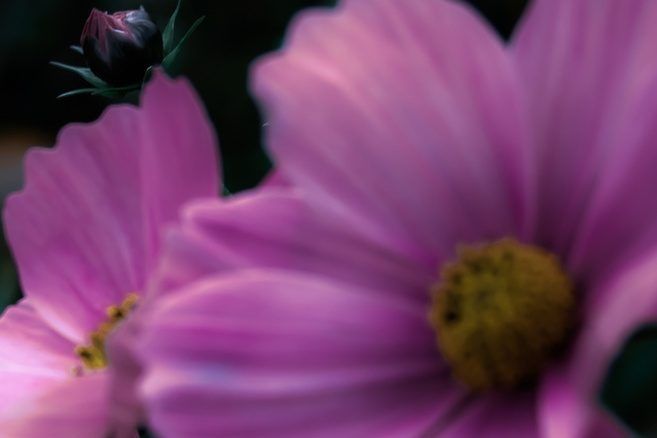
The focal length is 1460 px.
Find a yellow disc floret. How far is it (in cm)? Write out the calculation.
Position in the image: (502, 313)
Opposite edges: (465, 385), (536, 248)
Apparent size = √((536 - 465)² + (385 - 248)²) = 154 px
Physical size ≈ 1.4 cm
Depth = focal length × physical size / apparent size = 1460 × 1.4 / 154 = 13.3 cm
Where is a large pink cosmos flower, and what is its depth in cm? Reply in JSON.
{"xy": [459, 293], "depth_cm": 13.3}
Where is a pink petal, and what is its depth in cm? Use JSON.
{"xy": [606, 61], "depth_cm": 12.9}
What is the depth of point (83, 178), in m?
0.174
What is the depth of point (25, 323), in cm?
17.9
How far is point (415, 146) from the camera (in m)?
0.135
